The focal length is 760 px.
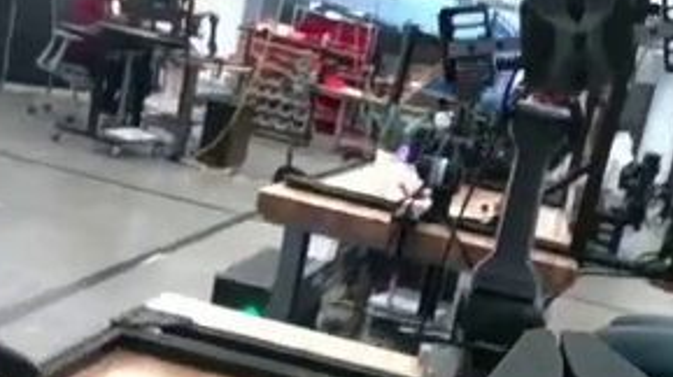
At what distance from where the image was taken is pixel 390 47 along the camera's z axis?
5.651 m

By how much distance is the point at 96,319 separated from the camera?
3135 millimetres

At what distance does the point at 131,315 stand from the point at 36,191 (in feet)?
13.971

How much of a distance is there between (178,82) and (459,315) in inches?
217.95

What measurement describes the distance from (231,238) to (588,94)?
4208mm

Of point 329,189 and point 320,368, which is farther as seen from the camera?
point 329,189

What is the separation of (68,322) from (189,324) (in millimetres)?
2387

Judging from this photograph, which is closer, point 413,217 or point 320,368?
point 320,368

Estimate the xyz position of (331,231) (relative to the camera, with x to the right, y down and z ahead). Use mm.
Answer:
(-4, 103, 1839)

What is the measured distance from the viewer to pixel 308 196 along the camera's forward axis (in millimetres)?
1898

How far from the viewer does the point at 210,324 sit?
0.910 metres

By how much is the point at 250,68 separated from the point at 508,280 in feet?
17.482

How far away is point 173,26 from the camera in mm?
5961

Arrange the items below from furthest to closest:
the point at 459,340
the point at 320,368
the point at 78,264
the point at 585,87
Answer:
the point at 78,264, the point at 320,368, the point at 459,340, the point at 585,87

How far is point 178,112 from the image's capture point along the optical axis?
611.3 centimetres

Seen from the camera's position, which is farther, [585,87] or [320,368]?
[320,368]

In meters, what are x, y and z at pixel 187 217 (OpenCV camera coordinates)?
(-0.872, 0.185, 4.891)

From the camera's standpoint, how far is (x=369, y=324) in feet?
9.313

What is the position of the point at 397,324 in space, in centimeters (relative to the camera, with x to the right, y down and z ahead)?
(23.0, 50.9, 282.1)

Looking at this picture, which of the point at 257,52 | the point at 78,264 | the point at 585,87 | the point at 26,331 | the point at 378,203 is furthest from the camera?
the point at 257,52

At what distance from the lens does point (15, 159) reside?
5.535 metres

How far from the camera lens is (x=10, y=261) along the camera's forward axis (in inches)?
143.09

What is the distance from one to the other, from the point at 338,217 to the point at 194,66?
4.350m
